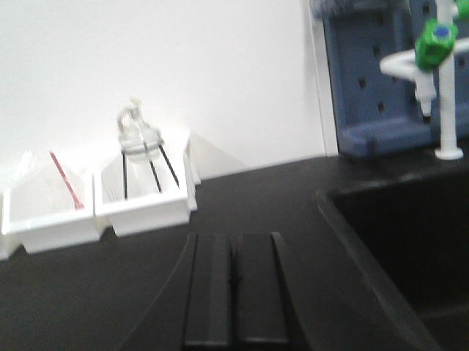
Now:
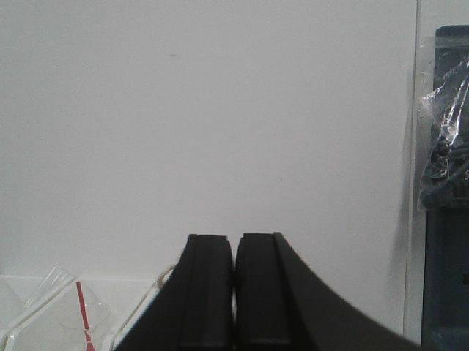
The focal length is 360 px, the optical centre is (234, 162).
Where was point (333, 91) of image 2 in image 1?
out of view
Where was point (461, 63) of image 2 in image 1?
out of view
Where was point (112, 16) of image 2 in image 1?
out of view
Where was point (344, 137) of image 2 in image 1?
out of view
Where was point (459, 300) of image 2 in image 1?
[358, 102]
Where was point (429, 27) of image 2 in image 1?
out of view
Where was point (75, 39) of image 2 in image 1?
out of view
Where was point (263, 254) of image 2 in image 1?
on the gripper
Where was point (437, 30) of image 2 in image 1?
out of view
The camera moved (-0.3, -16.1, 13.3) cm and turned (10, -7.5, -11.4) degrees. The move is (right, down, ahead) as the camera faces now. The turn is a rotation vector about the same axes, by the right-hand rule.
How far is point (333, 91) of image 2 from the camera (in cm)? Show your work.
In image 1: out of view, so can't triangulate
Estimated depth ≈ 62.2 cm
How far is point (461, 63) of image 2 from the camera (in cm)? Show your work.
In image 1: out of view, so can't triangulate
Estimated depth ≈ 56.8 cm
